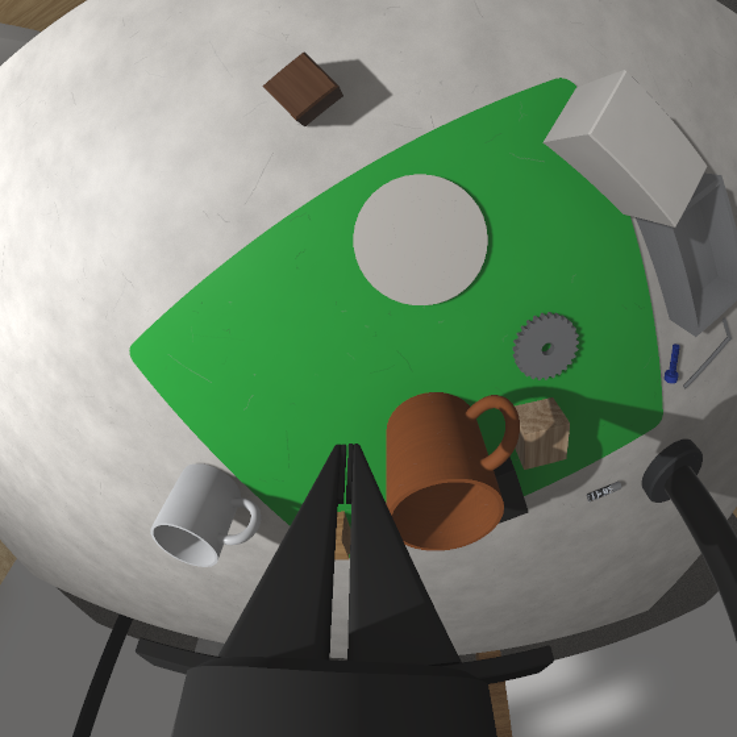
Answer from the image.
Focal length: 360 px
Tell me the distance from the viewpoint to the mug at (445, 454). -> Approx. 22.5 cm.
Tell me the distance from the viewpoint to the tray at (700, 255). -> Approx. 21.5 cm.
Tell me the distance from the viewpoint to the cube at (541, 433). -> Approx. 25.9 cm.
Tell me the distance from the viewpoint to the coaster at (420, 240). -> Approx. 23.0 cm.
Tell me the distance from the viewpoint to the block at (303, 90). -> Approx. 16.6 cm.
